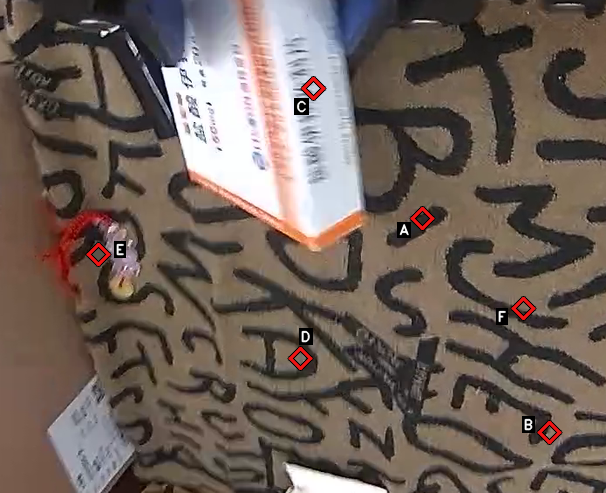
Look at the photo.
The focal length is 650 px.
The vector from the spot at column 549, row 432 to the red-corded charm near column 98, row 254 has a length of 211 millimeters.
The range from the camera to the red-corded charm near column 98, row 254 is 287 millimeters.
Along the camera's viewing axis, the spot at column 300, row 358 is 272 millimeters out.
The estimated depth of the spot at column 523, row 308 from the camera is 209 millimeters.
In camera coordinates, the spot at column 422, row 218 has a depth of 204 millimeters.
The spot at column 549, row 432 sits 240 millimeters from the camera.
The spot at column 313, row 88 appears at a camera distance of 139 millimeters.
